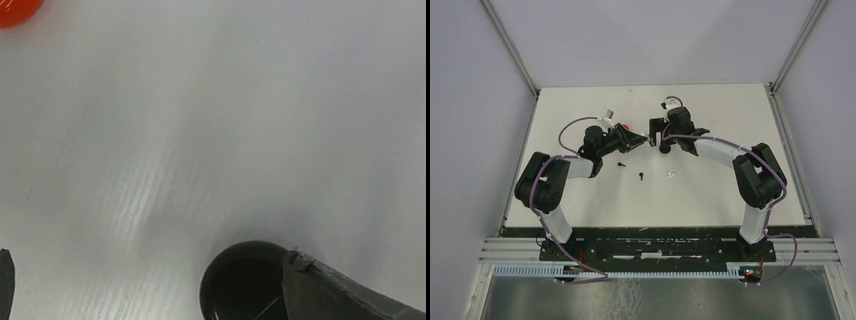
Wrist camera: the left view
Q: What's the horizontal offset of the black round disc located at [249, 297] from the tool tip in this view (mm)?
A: Should be 42 millimetres to the right.
